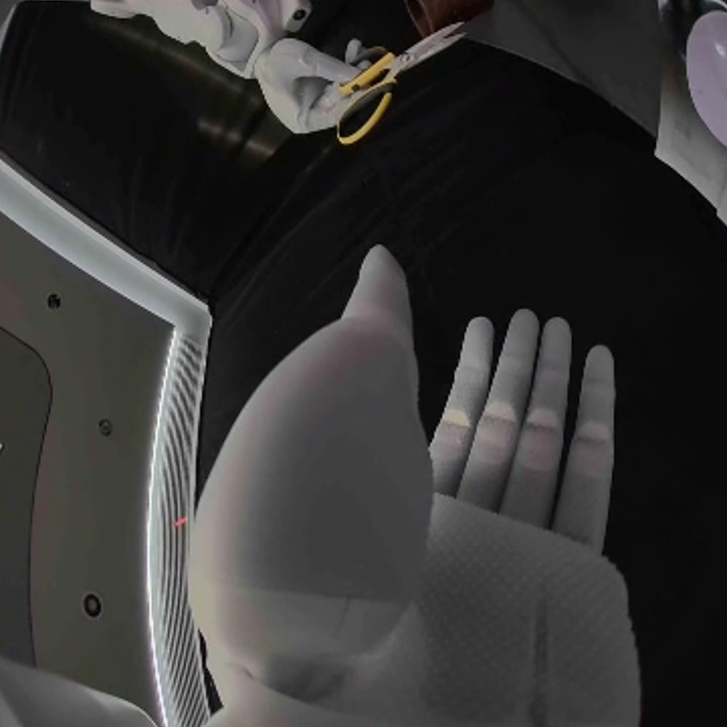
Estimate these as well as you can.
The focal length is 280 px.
Can you tell me whether the point at x=150, y=279 or the point at x=162, y=479 is closer to the camera?
[A] the point at x=162, y=479
[B] the point at x=150, y=279
Answer: A
Depth reading at the point at x=497, y=283?
[A] 534 mm
[B] 1758 mm
[C] 1182 mm
[D] 794 mm
Answer: A
How far away does the point at x=162, y=437 sit from the point where this was shot?
[A] 1192 mm
[B] 742 mm
Answer: A
Estimate the distance between the camera and the point at x=425, y=148.
[A] 783 mm
[B] 2386 mm
[C] 1367 mm
Answer: A
Which is nearer in depth, the point at x=168, y=283 or the point at x=291, y=301?
[A] the point at x=291, y=301
[B] the point at x=168, y=283
Answer: A
